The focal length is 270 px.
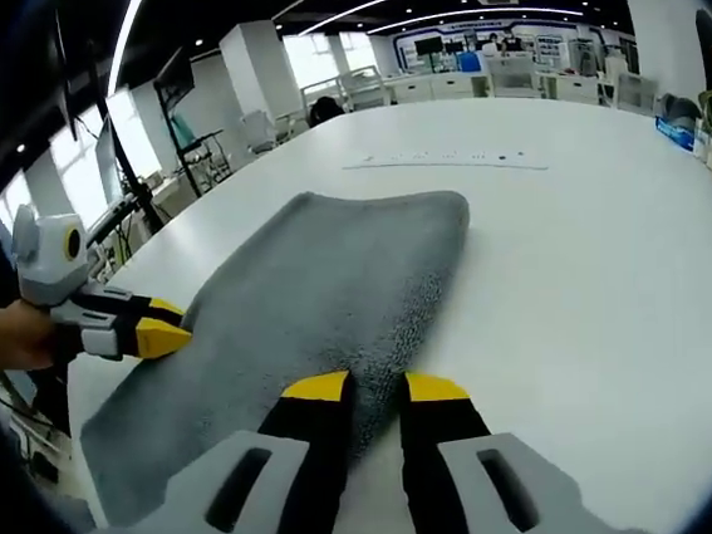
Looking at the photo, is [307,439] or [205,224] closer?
[307,439]

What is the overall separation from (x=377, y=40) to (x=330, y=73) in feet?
6.56

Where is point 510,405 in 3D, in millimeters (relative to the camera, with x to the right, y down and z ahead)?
(70, 65, 95)

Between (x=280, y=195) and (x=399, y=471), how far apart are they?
1.246 feet

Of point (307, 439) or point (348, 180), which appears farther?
point (348, 180)

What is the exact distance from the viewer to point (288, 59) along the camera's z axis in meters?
3.82

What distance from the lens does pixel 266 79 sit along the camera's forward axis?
10.750ft

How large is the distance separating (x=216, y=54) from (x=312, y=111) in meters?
3.36

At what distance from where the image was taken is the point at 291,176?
0.45 metres

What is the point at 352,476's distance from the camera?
9.2 cm

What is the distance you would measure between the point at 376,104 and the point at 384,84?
246mm

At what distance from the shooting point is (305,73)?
4345 millimetres

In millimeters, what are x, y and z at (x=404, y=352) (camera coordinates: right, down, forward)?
(23, 41, 121)

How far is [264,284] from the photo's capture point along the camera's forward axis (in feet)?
0.60

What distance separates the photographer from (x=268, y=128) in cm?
293.9

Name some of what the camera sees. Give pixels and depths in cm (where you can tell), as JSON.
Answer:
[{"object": "stand", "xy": [141, 201]}, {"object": "towel", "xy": [317, 289], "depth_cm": 16.4}]

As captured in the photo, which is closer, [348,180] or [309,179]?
[348,180]

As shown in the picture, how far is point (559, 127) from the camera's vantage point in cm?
33.2
